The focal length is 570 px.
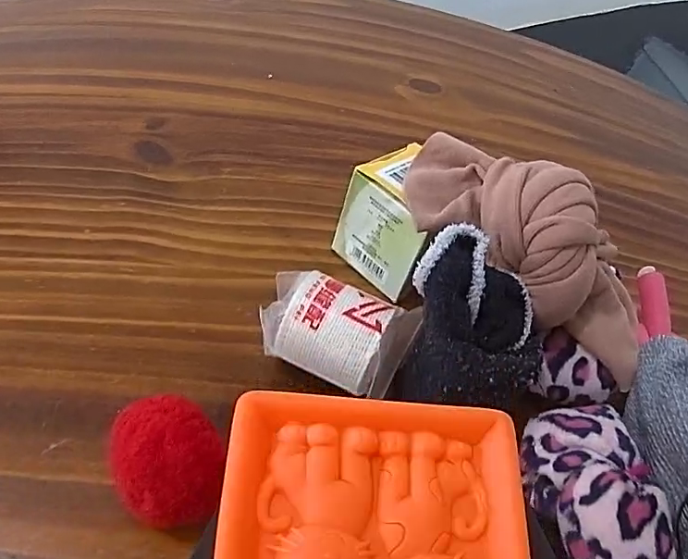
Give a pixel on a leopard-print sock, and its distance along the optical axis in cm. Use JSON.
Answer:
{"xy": [596, 495], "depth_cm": 15.6}

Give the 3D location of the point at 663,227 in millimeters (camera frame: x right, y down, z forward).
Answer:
(244, -48, 390)

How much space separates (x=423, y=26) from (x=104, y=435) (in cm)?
49.6

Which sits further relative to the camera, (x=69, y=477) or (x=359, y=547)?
(x=69, y=477)

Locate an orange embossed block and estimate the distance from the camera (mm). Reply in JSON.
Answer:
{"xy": [376, 541], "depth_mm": 86}

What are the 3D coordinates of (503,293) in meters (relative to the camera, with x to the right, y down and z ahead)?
(0.059, 0.005, 0.204)

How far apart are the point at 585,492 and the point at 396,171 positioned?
154 millimetres

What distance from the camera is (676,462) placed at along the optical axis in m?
0.165

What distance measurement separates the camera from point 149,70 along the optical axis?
369mm

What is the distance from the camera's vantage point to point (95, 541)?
16.3 centimetres

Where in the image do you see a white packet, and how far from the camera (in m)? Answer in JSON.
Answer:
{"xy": [333, 329], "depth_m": 0.204}

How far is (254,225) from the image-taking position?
0.924ft

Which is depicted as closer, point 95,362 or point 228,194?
point 95,362

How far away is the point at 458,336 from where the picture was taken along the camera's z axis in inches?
7.81

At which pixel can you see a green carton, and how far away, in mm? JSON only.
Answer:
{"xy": [379, 227], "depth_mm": 251}

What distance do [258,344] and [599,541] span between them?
0.497 ft

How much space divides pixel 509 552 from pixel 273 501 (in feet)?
0.135

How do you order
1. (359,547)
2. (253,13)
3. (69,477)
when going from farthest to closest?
(253,13)
(69,477)
(359,547)

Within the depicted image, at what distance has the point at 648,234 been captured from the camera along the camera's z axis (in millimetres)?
374

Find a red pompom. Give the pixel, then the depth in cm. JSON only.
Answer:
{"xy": [164, 474], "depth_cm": 15.5}

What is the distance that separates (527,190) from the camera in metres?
0.209

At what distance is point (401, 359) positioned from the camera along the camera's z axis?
21.7 centimetres
